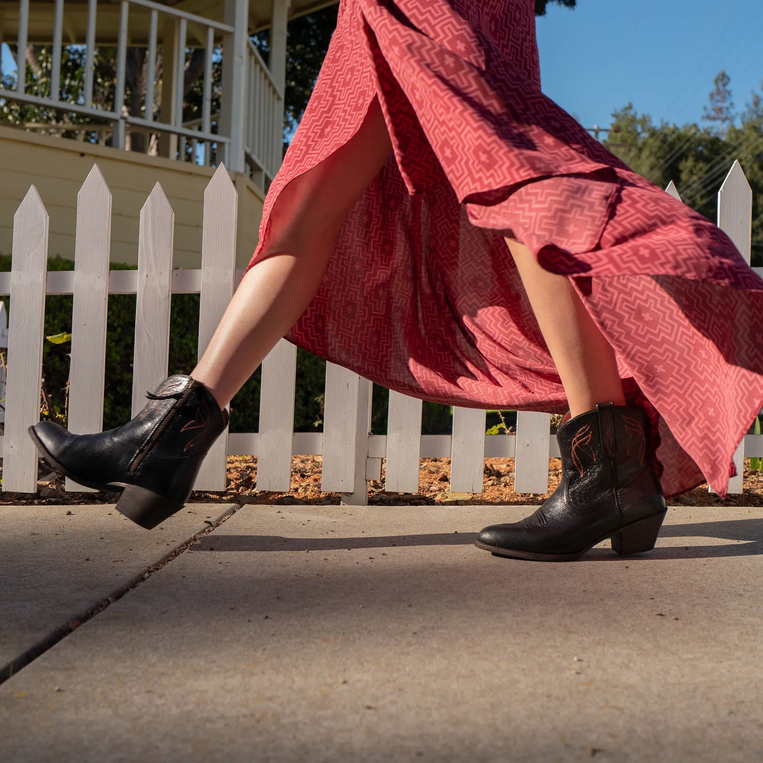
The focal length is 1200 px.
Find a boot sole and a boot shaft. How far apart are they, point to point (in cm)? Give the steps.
Boot sole: at (619, 541), depth ~ 169.1 cm
Boot shaft: at (604, 450), depth ~ 165.1 cm
Offset in the image plane ~ 13.4 cm
Depth offset = 169.1 - 165.1 = 4.0 cm
Distance = sqrt(offset in the image plane**2 + depth offset**2) = sqrt(13.4**2 + 4.0**2) = 14.0 cm
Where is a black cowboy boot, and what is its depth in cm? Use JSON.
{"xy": [142, 450], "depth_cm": 165.4}
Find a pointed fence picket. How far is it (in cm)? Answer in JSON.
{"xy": [743, 242], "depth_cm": 232.7}
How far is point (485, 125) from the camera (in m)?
1.58
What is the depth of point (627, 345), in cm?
161.5
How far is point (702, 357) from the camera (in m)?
1.63
